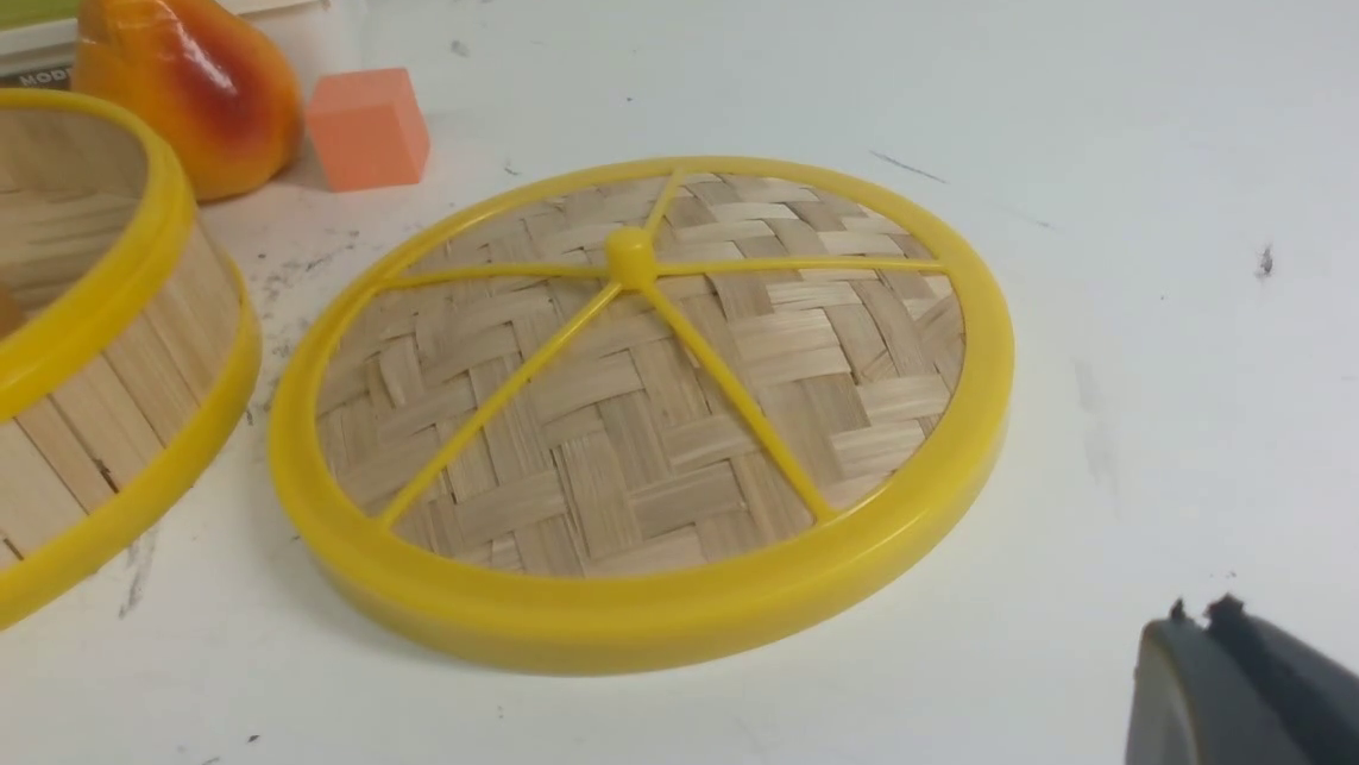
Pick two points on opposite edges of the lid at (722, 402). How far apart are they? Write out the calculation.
True size ~ 20.8 cm
Edges: (276, 471), (1012, 358)
Apparent size = sqrt((1012 - 276)**2 + (471 - 358)**2) = 745 px
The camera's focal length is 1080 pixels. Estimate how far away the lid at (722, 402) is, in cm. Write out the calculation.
Distance from the camera = focal length * true size / apparent size = 1080 * 20.8 / 745 = 30.2 cm
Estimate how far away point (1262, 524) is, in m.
0.279
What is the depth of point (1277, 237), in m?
0.365
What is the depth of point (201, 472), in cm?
32.7
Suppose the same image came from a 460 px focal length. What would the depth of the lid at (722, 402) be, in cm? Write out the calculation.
Distance from the camera = focal length * true size / apparent size = 460 * 20.8 / 745 = 12.8 cm
